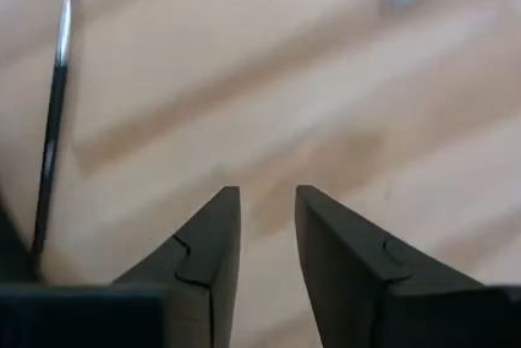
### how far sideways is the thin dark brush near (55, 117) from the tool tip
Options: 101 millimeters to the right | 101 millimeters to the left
101 millimeters to the left

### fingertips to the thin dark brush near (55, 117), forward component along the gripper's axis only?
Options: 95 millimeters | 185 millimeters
95 millimeters

